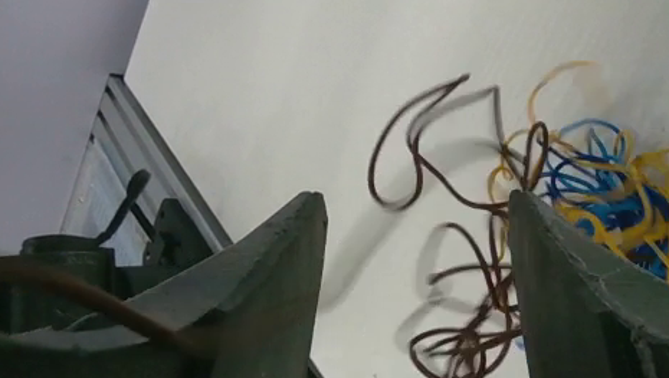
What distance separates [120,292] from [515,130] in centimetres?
28.2

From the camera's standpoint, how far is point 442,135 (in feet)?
1.05

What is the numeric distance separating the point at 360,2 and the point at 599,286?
1.044 ft

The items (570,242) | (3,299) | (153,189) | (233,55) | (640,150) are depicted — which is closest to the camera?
(570,242)

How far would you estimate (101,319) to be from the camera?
0.263 feet

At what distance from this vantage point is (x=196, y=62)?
53.8 cm

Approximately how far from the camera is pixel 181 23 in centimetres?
56.5

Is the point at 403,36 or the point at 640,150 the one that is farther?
the point at 403,36

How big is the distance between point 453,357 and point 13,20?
535 millimetres

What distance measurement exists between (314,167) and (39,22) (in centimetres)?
38.5

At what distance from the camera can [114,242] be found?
2.073 feet

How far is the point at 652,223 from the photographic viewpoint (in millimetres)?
223

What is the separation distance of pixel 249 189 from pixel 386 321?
0.16m

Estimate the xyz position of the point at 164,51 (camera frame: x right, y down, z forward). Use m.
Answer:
(-0.154, -0.129, 0.590)

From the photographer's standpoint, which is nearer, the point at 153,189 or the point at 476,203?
the point at 476,203

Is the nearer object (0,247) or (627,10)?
(627,10)

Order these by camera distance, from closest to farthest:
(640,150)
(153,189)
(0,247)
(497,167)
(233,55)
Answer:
(640,150) → (497,167) → (233,55) → (153,189) → (0,247)

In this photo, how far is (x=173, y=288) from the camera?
9.4 cm

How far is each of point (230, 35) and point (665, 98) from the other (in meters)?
0.35

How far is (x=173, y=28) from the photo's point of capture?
1.899ft

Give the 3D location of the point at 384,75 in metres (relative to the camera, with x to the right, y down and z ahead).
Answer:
(0.030, -0.066, 0.355)

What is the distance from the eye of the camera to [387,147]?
1.151ft

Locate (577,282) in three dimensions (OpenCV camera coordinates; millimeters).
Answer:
(35, 13, 86)
